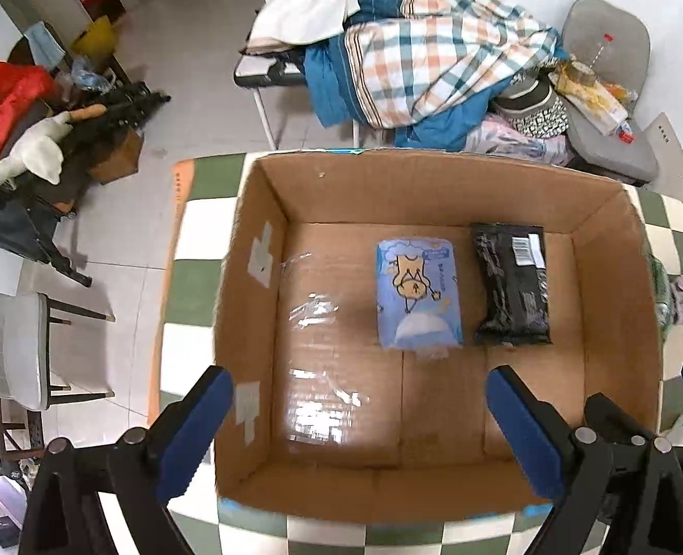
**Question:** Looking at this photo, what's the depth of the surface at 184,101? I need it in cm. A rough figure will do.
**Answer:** 143

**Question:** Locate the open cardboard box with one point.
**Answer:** 251,286

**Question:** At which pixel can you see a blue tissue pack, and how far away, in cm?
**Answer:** 418,298, 25cm

